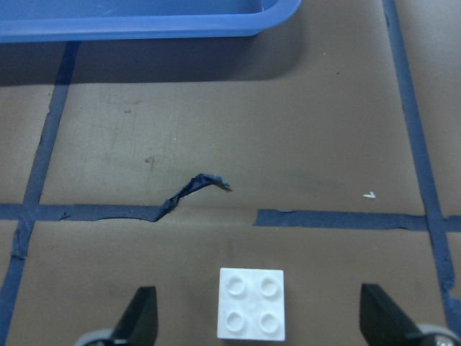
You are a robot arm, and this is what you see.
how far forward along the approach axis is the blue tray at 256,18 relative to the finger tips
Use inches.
2.7 in

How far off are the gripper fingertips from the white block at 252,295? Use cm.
0.5 cm

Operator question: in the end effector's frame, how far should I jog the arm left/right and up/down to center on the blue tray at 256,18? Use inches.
0.1 in right, 5.9 in up

